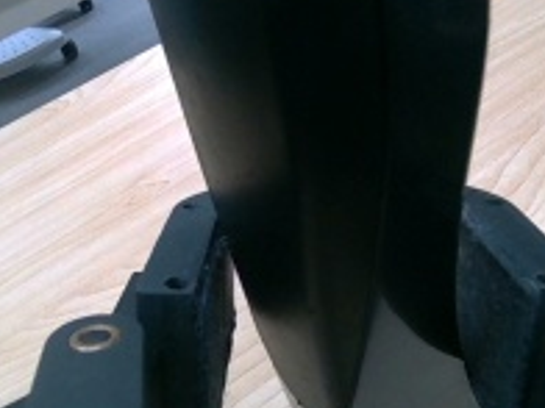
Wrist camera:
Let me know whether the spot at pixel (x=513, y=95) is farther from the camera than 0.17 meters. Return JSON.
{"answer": true}
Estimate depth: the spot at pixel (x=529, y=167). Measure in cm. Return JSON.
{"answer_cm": 34.6}
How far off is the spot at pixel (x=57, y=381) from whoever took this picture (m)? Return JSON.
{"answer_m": 0.062}
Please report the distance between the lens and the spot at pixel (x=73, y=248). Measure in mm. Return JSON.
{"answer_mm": 390}
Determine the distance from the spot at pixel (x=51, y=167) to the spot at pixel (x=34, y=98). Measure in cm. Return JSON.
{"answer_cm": 146.2}
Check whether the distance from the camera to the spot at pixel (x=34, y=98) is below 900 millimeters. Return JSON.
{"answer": false}
